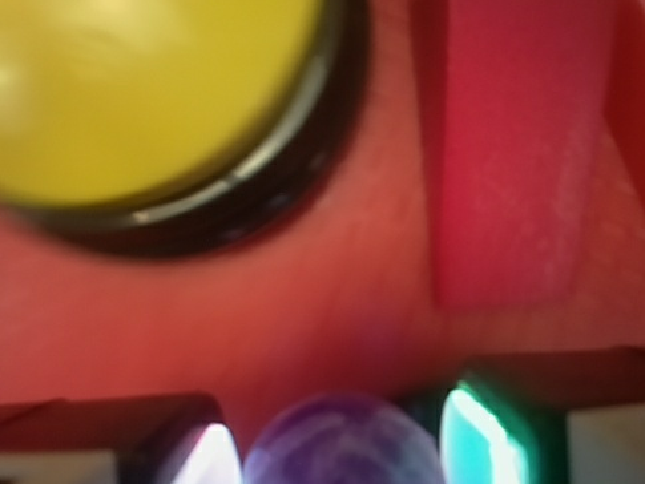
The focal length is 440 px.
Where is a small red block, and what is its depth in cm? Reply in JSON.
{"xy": [514, 55], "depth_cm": 7.0}
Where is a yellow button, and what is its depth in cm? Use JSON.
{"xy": [112, 71], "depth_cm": 5.3}
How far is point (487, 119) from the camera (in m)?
0.07
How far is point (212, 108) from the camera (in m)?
0.06
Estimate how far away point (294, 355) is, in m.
0.09
